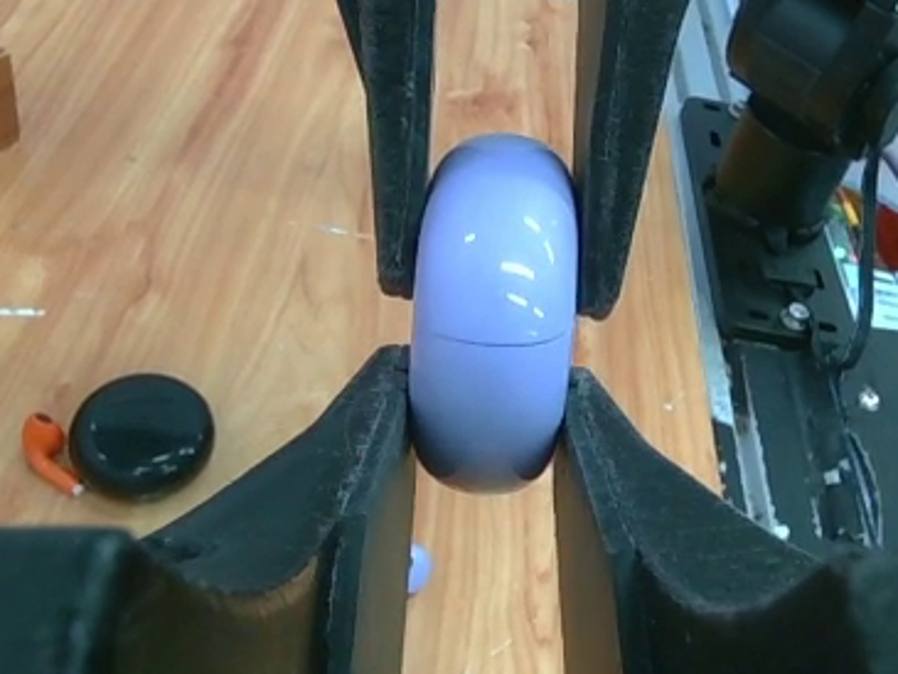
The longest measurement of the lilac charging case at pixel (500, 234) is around 1.8 in.
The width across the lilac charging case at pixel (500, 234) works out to 0.8 in.
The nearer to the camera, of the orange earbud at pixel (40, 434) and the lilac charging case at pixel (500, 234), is the lilac charging case.
